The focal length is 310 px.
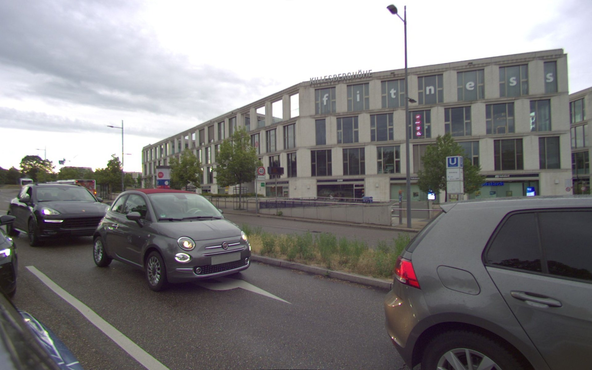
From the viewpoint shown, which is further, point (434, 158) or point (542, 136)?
point (542, 136)

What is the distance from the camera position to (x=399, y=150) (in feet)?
122

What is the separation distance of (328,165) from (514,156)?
71.1 ft

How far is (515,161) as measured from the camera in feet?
123

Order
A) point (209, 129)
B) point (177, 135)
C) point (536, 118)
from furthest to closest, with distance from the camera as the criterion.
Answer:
1. point (177, 135)
2. point (209, 129)
3. point (536, 118)

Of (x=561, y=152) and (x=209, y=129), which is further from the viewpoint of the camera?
(x=209, y=129)

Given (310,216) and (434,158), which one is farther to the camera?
(434,158)

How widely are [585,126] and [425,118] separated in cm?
2990

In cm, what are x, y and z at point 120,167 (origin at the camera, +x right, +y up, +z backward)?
(-2500, 238, -4499)

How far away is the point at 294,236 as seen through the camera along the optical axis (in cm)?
1163

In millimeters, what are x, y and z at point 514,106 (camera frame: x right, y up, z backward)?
(24455, 8297, -33787)

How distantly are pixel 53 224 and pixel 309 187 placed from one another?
33.3 metres

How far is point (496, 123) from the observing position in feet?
140

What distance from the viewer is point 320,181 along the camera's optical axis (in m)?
39.8

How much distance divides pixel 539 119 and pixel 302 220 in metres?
34.9

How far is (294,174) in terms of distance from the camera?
139 feet

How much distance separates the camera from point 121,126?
3955 centimetres

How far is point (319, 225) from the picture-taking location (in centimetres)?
1781

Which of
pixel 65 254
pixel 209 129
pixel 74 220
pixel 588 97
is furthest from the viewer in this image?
pixel 209 129

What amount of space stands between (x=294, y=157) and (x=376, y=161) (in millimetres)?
11089

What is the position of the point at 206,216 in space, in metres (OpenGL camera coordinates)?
(-1.47, -0.55, -5.34)

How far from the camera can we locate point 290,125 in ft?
142

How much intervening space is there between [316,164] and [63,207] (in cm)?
3380
